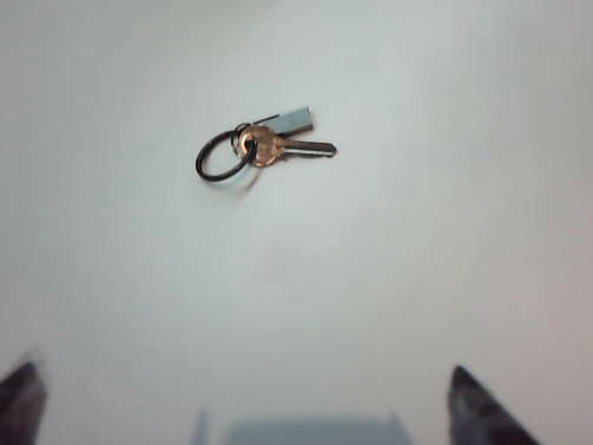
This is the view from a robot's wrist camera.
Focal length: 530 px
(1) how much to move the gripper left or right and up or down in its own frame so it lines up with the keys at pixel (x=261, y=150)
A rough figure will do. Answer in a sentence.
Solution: The gripper should go 1 centimeter left and 5 centimeters down.
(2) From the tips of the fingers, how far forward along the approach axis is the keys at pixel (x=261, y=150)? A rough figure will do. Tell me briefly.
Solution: 20 centimeters in the pointing direction.
